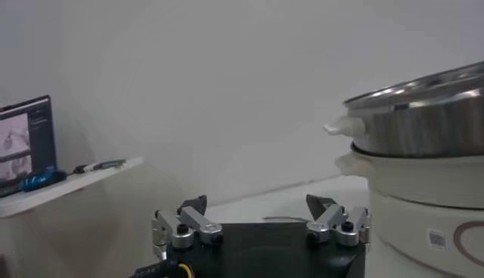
Prompt: Before I go further, how long is the cream-white oblong handle at pixel (349, 127)?
[a] 1.4in [b] 2.1in
Response: b

Prompt: For this photo, is the laptop at pixel (27, 146) or the cream-white oblong handle at pixel (349, 127) closer to the camera?
[a] the cream-white oblong handle [b] the laptop
Response: a

Prompt: How far do you reckon the laptop at pixel (27, 146) is from the cream-white oblong handle at pixel (349, 127)?
[a] 60.3in [b] 108.8in [c] 33.4in [d] 18.5in
Response: c

